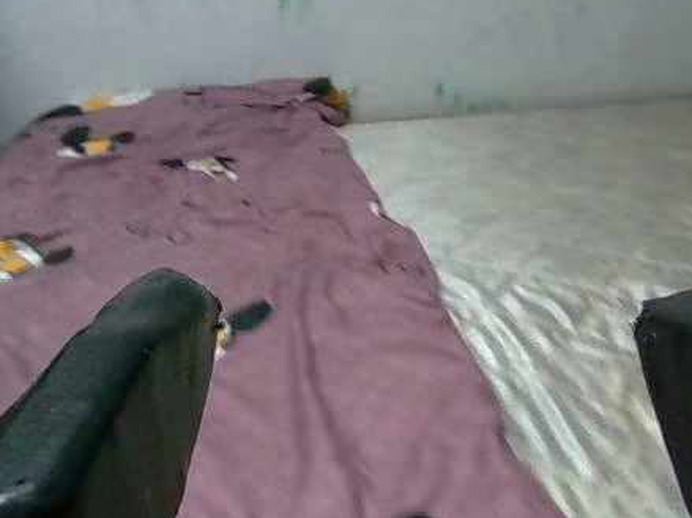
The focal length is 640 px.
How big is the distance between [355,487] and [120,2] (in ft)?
3.651

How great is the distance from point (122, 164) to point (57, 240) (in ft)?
0.803

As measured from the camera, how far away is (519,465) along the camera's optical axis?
428 millimetres

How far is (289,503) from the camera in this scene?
0.420m

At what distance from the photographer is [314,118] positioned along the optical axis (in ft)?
4.125

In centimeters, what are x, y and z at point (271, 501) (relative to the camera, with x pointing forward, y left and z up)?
(42.5, 4.8, -16.1)

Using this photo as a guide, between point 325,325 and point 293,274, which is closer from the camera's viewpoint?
point 325,325

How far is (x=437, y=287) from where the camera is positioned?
2.296 feet

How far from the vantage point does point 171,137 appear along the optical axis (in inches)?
45.43

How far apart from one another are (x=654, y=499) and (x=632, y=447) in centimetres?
5.2

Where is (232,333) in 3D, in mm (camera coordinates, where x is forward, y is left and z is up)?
(631, 109, -73)

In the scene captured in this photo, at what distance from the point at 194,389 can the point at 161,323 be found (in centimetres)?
1.8

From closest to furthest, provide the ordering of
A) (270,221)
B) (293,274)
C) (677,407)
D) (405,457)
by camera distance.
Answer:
(677,407), (405,457), (293,274), (270,221)

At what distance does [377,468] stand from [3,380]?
0.361m

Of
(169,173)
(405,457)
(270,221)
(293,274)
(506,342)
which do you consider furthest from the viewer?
(169,173)

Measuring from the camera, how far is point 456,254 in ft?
2.584

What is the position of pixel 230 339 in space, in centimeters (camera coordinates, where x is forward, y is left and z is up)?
(62.0, 10.9, -7.7)

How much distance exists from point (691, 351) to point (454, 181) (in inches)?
37.52

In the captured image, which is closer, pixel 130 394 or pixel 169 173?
pixel 130 394

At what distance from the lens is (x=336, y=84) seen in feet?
4.438

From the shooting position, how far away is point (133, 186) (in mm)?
984

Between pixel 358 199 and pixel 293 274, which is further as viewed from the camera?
pixel 358 199

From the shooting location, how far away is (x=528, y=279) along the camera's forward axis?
0.719 m
